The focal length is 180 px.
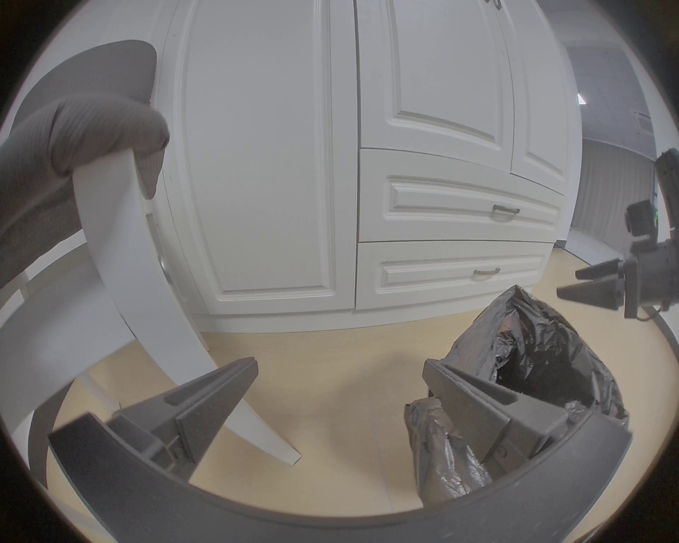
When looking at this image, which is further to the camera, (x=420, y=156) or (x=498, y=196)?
(x=498, y=196)

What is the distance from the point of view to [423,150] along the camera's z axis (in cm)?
29.3

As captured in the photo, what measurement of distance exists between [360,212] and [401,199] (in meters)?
0.085

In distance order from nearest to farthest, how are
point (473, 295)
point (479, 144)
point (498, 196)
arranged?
1. point (479, 144)
2. point (498, 196)
3. point (473, 295)

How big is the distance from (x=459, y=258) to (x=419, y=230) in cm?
15.4

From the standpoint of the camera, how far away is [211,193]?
296mm

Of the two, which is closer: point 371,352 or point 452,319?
point 371,352

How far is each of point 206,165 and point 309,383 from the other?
496mm

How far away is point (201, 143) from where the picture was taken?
0.245 m

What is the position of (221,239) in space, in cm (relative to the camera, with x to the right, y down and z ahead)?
(-24.8, -6.9, 34.2)

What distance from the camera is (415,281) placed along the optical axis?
445mm

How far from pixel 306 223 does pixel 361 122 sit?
0.213 metres

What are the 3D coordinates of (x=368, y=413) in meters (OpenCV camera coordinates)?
(0.058, 0.283, 0.308)

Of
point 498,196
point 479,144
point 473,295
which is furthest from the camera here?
point 473,295

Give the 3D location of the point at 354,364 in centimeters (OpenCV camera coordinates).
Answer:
(3.7, 22.3, 41.2)

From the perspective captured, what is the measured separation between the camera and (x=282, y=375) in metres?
0.382

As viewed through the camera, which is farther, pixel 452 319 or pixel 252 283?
pixel 452 319

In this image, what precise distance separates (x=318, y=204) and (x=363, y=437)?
1.469 ft

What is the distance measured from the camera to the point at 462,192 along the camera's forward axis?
337 millimetres

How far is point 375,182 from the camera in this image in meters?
0.319

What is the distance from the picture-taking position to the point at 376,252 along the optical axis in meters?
0.391

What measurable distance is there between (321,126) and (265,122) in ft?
0.321

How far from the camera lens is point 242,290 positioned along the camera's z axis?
40.8 cm
